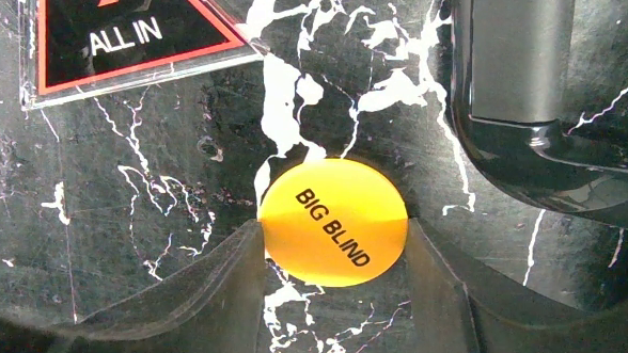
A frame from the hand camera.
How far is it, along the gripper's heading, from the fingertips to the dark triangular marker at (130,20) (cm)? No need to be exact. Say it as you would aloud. Two centimetres
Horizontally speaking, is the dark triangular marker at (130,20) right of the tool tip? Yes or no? No
